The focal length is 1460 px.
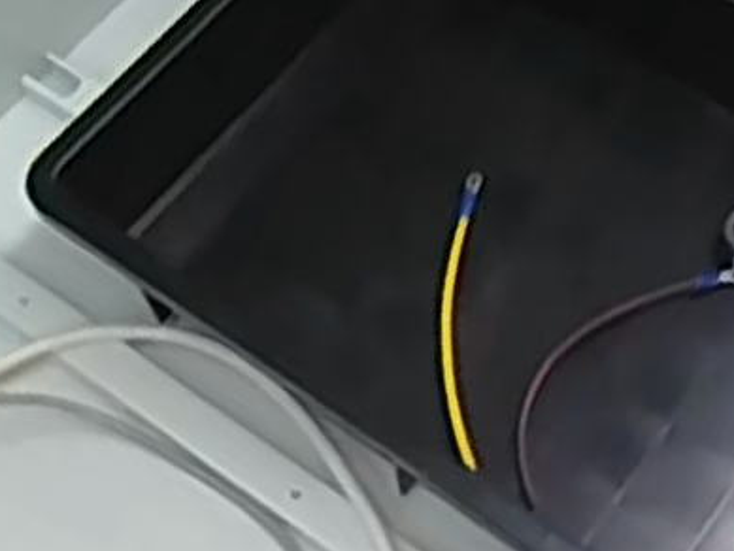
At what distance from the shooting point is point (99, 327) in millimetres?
726

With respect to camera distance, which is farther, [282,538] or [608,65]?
[608,65]

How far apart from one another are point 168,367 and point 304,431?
77 mm

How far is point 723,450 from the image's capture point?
665mm

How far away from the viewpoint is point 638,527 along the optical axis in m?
0.645

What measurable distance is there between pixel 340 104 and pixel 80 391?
0.201 metres

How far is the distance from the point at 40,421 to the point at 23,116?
18.1cm

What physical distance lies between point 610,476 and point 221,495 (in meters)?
0.180

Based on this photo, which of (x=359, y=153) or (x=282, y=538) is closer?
(x=282, y=538)

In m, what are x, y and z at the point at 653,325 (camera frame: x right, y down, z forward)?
(0.136, 0.024, 0.689)

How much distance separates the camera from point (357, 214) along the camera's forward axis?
73.2 cm

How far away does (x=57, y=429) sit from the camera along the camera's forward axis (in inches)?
27.93

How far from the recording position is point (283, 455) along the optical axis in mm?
688

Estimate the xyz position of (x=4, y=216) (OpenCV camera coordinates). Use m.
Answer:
(-0.189, -0.031, 0.766)

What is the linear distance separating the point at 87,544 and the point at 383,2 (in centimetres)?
32.5

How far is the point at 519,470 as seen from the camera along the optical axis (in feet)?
2.129

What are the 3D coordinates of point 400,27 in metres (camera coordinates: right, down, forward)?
(0.018, -0.134, 0.786)

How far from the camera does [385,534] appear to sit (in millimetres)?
666

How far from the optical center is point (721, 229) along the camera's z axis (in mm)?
700

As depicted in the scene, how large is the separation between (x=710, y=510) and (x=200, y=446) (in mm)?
237
